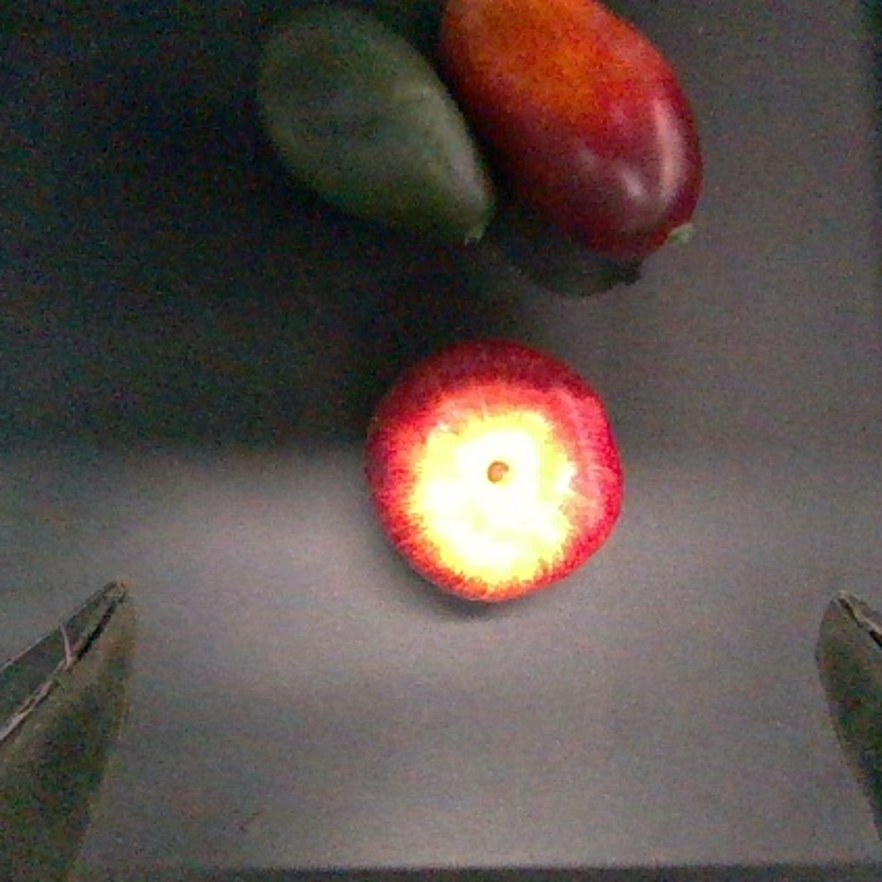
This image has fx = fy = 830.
**Question:** Please report the distance between the lens and the apple @ column 493, row 455. Tell me briefly.
**Answer:** Depth: 23.3 cm.

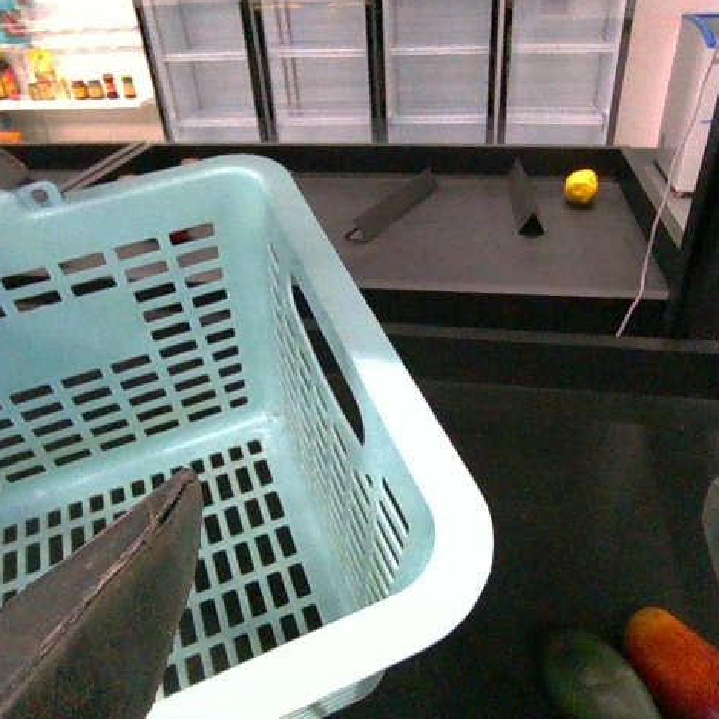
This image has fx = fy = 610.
**Question:** Please report the distance between the lens and the red-orange oblong fruit. Tell me briefly.
**Answer:** Depth: 42.5 cm.

